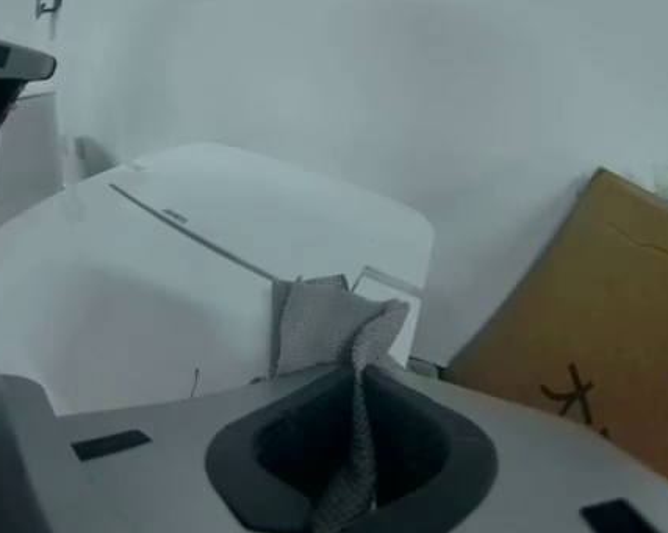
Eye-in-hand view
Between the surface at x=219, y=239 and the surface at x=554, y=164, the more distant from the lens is the surface at x=554, y=164.
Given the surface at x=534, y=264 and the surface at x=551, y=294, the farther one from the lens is the surface at x=534, y=264.
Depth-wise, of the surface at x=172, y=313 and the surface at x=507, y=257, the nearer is the surface at x=172, y=313.
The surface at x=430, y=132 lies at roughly 12.3 inches from the camera.
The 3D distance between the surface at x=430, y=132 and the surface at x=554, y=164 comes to 8.1 inches.
